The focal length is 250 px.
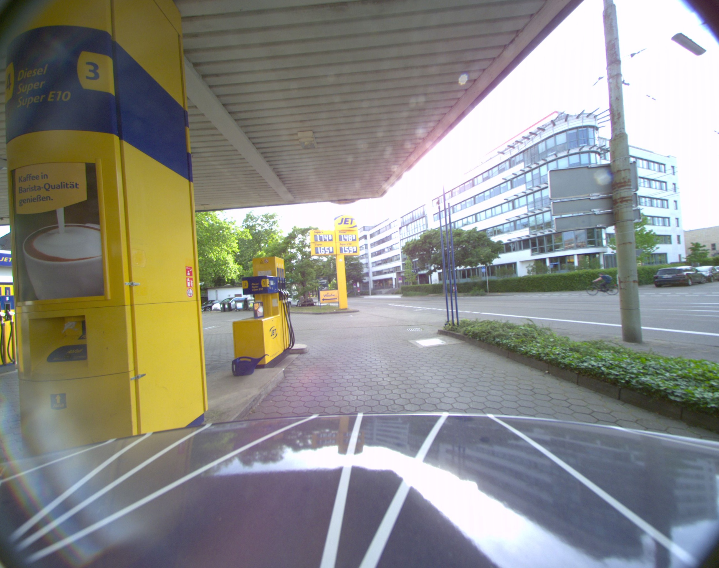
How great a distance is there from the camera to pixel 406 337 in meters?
8.82

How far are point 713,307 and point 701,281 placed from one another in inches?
686

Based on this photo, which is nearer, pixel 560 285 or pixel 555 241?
pixel 560 285

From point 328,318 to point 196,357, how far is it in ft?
48.4

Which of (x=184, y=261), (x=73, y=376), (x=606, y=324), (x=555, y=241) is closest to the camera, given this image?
(x=73, y=376)

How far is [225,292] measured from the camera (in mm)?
36179

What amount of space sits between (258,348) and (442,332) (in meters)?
6.89

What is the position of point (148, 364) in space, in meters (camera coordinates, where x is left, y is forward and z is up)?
(1.80, 2.13, -0.65)

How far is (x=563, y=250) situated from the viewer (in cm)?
3190

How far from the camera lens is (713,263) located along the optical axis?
32842 millimetres

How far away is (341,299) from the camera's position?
68.4 feet

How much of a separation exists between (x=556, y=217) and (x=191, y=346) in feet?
26.0

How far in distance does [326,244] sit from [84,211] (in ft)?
62.1

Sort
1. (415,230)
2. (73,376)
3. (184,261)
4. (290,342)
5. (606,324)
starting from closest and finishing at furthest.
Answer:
(73,376) → (184,261) → (290,342) → (606,324) → (415,230)

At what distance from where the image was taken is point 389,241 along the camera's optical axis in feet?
235

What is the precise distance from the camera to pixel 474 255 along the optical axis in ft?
98.1

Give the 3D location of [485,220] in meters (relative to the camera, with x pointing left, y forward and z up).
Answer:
(-20.71, 41.96, 11.04)

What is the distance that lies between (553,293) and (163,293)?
101 feet

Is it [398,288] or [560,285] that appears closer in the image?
[560,285]

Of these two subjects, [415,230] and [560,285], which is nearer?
[560,285]

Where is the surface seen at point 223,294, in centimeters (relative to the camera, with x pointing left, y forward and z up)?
(1964, 3609, -106)

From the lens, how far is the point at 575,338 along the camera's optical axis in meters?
7.46

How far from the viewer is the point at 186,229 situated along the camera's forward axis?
2684 mm
